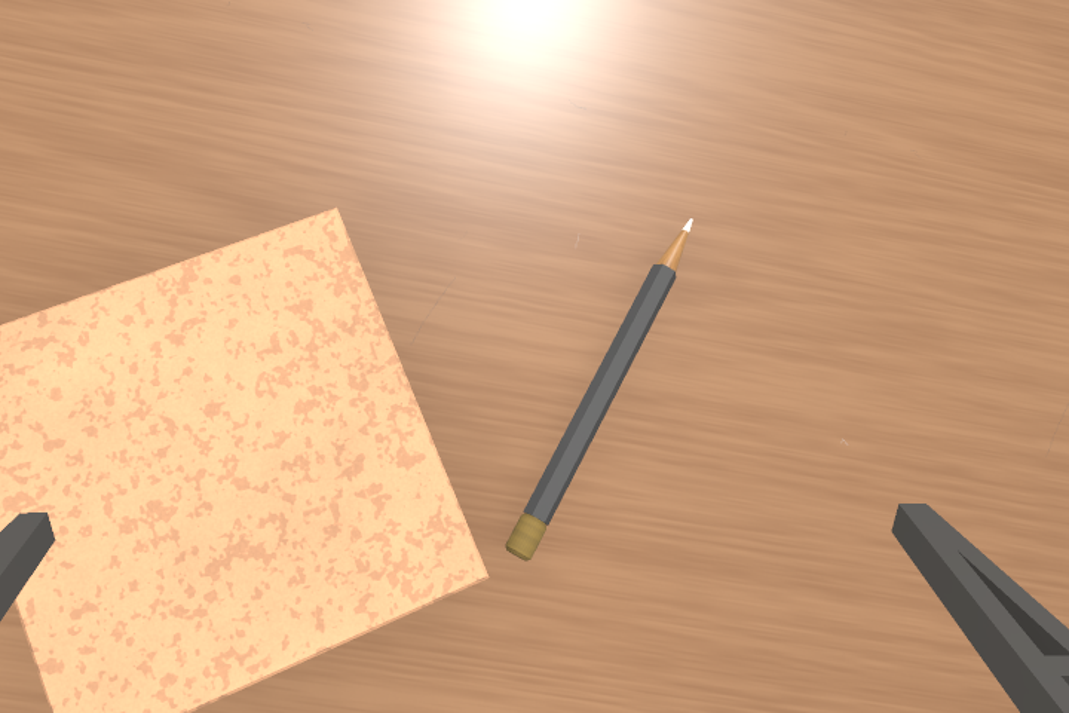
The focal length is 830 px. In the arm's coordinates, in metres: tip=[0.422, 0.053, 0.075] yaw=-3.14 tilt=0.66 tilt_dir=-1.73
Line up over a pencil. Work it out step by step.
Pencil: pixel (596, 401)
Where the gripper would land, going straight down: (414, 517)
Error right in the image ≈ 0.054 m
Error up in the image ≈ 0.033 m
Image right, in the arm's axes = (cos(yaw), sin(yaw)) = (cos(-3.14), sin(-3.14)) = (-1.000, -0.002)
Image up, in the arm's axes = (-sin(yaw), cos(yaw)) = (0.002, -1.000)
Move = error right × image right + error up × image up = 0.054 × (-1.000, -0.002) + 0.033 × (0.002, -1.000) = (-0.054, -0.033) m
Target = tip + move = (0.422, 0.053) + (-0.054, -0.033) = (0.368, 0.020) m
Length of the move = √((-0.054)² + (-0.033)²) = 0.063 m
Already lined up (within 0.02 m)? 0.063 ≥ 0.02, so no
